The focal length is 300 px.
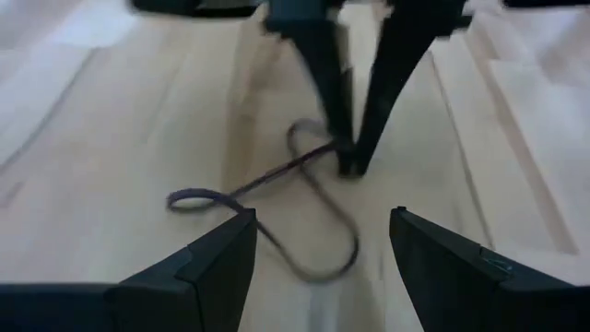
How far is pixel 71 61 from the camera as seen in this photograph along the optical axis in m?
0.184

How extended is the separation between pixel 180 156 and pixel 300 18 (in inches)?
3.51

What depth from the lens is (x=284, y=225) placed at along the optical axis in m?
0.136

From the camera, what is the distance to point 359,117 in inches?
7.15

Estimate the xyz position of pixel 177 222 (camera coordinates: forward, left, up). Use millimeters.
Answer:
(132, 53, -24)

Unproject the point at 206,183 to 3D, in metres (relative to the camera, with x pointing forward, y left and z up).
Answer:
(0.145, 0.044, -0.007)

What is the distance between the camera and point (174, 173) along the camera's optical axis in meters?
0.146

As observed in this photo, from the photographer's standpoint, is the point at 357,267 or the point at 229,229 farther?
the point at 357,267

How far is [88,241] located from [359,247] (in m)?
0.115

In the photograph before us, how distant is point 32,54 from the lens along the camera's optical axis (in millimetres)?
184

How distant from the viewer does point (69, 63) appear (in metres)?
0.183

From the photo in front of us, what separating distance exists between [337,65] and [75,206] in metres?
0.130

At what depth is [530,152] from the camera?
7.04 inches

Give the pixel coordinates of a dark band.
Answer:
[280,171]

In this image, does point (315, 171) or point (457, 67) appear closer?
point (315, 171)

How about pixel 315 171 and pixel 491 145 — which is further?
pixel 491 145

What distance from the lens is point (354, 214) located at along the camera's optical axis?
143 mm

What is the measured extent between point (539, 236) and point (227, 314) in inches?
6.10
